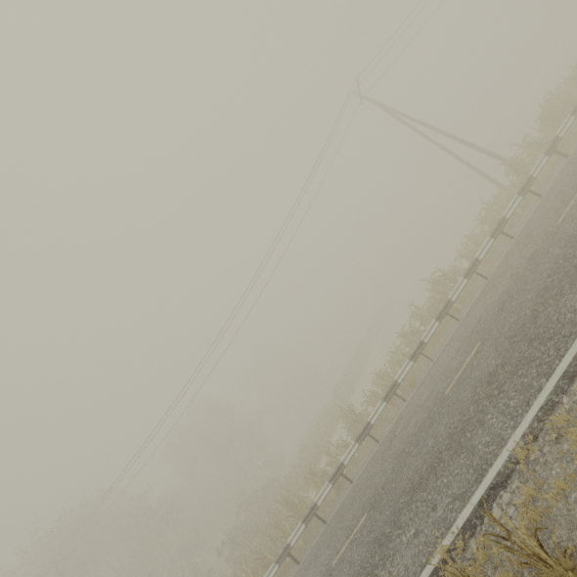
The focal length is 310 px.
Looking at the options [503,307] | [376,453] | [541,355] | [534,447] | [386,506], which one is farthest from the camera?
[376,453]

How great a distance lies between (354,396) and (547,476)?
98.3ft

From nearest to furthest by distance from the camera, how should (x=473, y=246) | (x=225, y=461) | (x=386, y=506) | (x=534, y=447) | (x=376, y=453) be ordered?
(x=534, y=447) < (x=386, y=506) < (x=376, y=453) < (x=473, y=246) < (x=225, y=461)

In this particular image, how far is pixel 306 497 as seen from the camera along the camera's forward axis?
1811 cm

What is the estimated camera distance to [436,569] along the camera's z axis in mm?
5248

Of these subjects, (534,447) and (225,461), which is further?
(225,461)

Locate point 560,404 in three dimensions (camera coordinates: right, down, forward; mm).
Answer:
(4277, 1814, 4810)

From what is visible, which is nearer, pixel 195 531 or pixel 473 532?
pixel 473 532

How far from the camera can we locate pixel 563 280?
6.67 m

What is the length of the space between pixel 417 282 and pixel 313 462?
31.6 metres

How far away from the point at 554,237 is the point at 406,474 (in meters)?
7.53

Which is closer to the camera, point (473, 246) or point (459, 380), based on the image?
point (459, 380)

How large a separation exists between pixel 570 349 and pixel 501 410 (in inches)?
66.3

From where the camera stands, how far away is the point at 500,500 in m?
4.95

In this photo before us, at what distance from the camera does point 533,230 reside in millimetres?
10332

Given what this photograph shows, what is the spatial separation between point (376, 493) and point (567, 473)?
21.1 ft

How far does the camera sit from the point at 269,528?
20.6 m

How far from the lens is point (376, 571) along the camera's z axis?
6770 mm
